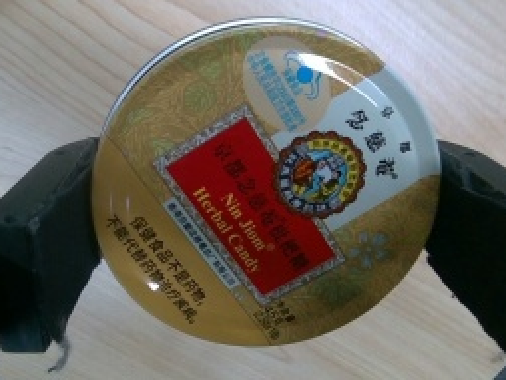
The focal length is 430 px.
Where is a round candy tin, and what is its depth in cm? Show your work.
Position in the image: (267, 166)
Endpoints: (94, 181), (437, 181)
Apparent span = 437 - 94 = 343 px
Real span: about 5.8 cm
Depth = focal length * real span / apparent span = 430 * 5.8 / 343 = 7.3 cm
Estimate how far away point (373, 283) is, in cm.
8.0
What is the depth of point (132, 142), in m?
0.069
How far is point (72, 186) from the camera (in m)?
0.072
